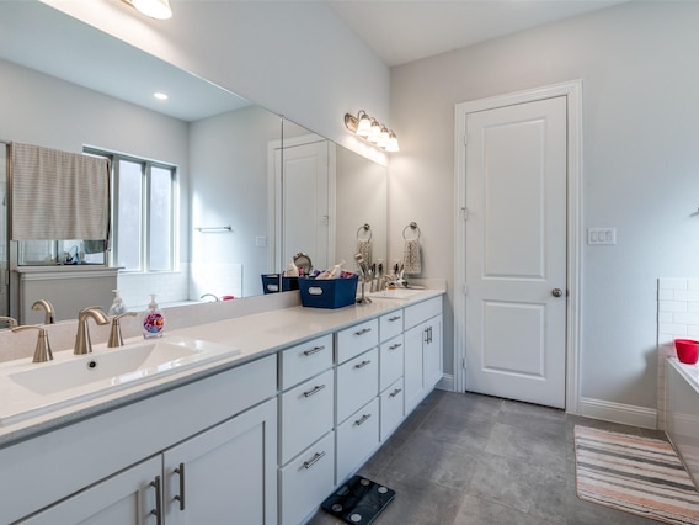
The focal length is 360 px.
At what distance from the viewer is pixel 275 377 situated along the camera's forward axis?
52.1 inches

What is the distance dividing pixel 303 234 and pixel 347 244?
0.51 meters

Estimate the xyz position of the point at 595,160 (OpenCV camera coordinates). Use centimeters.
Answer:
(172, -71, 250)

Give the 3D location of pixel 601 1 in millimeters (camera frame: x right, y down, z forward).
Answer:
(1704, -1762, 2418)

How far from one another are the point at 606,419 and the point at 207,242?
2.83m

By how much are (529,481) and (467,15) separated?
9.77 ft

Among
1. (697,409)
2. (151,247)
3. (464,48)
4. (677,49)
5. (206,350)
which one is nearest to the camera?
(206,350)

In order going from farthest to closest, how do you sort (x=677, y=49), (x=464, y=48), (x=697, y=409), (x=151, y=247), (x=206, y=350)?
(x=464, y=48) → (x=677, y=49) → (x=697, y=409) → (x=151, y=247) → (x=206, y=350)

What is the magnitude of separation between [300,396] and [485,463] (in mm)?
1244

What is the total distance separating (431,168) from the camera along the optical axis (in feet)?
10.2

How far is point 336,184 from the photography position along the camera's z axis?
8.63 feet

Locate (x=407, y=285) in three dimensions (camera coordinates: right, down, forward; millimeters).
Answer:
(511, 198, 3149)

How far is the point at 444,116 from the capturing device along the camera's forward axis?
306 cm

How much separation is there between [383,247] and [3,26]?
2.55 meters

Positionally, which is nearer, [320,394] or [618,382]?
[320,394]

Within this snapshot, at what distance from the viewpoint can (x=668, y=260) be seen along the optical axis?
232 cm

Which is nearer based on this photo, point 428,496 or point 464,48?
point 428,496

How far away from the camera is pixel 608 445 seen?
2171 mm

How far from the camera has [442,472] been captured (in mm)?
1920

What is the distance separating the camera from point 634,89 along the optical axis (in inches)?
94.4

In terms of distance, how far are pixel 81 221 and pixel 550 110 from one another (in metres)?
2.92

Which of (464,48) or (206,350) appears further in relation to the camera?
(464,48)

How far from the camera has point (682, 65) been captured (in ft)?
7.47
